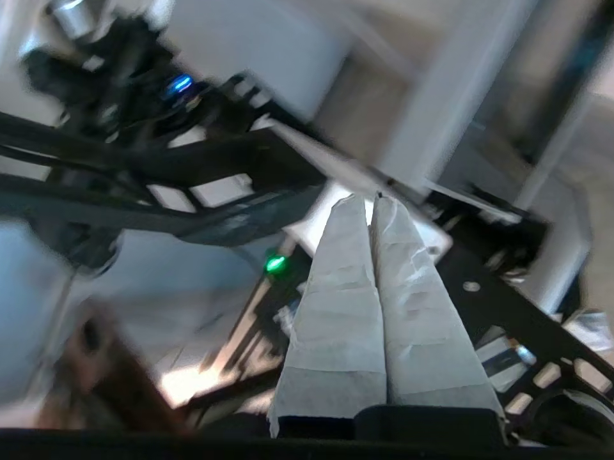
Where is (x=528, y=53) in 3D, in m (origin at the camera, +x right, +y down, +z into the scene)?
(0.240, -0.191, 0.429)

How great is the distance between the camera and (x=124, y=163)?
1.031 feet

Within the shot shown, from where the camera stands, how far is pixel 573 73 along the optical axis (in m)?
0.403

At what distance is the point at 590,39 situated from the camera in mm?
393

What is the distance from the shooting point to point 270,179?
1.221 feet

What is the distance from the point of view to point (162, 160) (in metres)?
0.332

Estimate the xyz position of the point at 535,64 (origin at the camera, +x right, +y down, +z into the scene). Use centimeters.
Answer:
(24.5, -17.7, 42.5)

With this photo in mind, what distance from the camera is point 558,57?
411mm

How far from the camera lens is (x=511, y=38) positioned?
439 millimetres

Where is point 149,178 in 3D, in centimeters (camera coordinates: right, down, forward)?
(-12.3, -4.0, 32.9)

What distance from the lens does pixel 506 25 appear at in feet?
1.447

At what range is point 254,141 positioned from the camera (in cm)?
37.7
